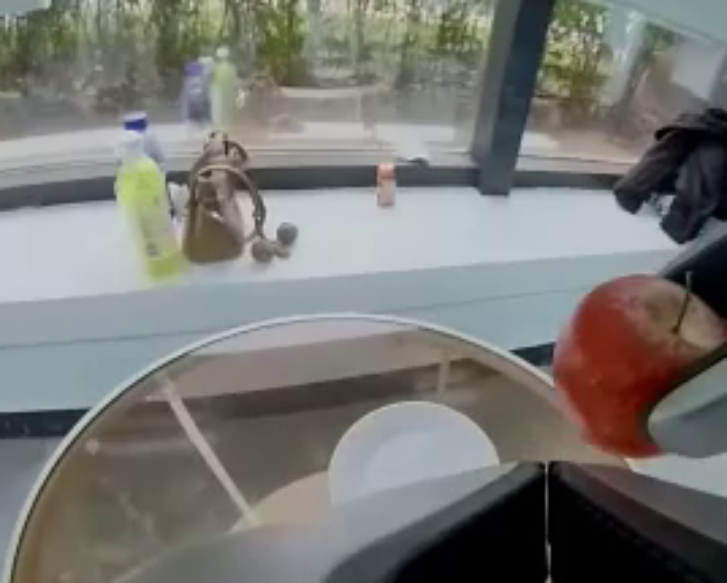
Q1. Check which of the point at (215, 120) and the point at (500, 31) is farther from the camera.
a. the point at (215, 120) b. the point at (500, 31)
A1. a.

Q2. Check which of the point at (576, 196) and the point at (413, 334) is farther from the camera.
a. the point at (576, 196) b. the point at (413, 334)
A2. a.

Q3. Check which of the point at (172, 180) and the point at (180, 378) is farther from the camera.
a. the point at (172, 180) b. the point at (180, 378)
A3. a.

